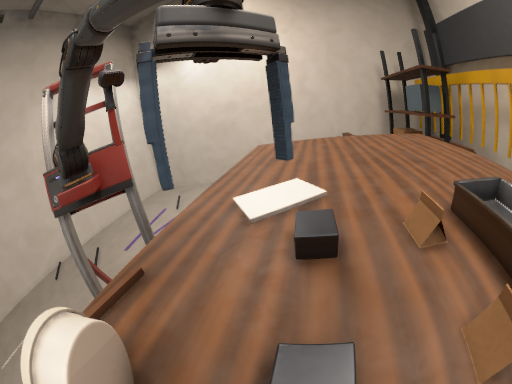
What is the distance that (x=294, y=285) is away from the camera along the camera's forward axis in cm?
18.5

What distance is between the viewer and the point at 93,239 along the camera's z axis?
2239mm

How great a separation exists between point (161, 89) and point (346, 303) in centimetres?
418.1

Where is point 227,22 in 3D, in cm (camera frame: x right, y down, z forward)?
(-2.7, -16.3, 13.9)

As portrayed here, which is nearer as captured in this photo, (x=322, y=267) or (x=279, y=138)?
(x=322, y=267)

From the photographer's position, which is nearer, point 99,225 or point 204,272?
point 204,272

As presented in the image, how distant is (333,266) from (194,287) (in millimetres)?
160

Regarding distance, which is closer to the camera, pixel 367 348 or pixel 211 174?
pixel 367 348

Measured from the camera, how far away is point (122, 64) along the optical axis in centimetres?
276.8

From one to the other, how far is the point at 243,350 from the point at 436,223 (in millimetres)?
247

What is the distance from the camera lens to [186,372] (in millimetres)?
105

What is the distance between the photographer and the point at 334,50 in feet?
7.672

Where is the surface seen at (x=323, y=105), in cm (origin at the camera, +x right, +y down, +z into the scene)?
(105.6, -135.3, 275.4)

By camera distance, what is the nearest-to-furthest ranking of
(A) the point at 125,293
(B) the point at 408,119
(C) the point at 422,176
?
(A) the point at 125,293, (C) the point at 422,176, (B) the point at 408,119

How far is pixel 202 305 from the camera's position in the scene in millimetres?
176

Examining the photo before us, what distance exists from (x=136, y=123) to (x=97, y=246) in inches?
100.74

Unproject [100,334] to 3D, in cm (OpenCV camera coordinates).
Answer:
(-10.2, 9.3, 7.6)

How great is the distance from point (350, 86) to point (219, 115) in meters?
2.231

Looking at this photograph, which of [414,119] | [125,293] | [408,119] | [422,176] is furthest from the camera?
[414,119]

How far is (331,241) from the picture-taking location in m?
0.199

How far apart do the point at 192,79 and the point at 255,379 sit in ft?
12.461

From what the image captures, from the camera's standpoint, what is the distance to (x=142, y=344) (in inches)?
5.02

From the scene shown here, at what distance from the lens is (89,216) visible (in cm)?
230.8
